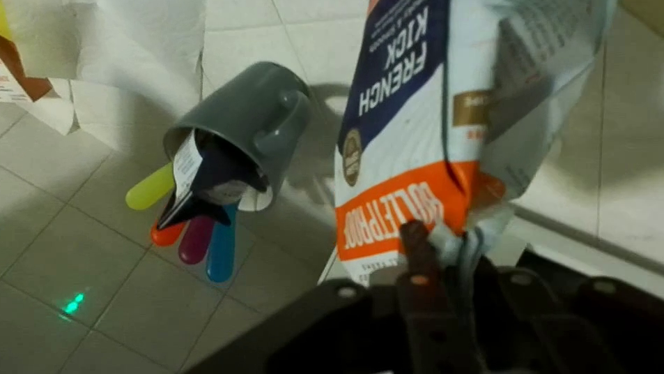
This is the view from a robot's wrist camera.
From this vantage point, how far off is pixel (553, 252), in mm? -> 402 millimetres.
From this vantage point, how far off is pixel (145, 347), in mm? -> 597 millimetres.
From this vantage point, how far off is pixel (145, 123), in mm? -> 601 millimetres.
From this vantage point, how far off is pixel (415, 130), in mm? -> 154 millimetres.
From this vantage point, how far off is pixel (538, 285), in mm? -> 124 millimetres.
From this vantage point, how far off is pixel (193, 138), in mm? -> 362 millimetres.
